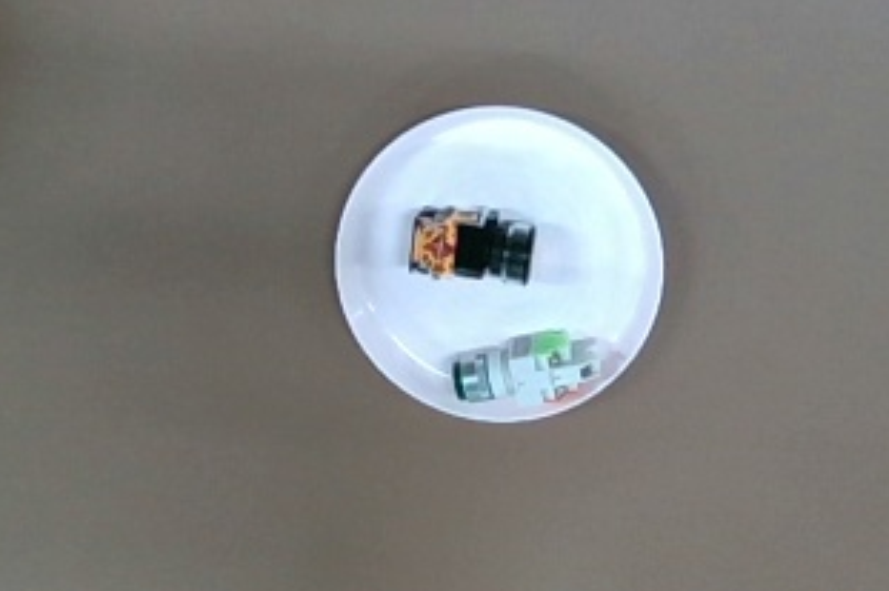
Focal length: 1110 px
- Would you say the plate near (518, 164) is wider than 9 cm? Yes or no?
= Yes
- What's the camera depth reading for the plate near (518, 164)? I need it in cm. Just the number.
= 61.6
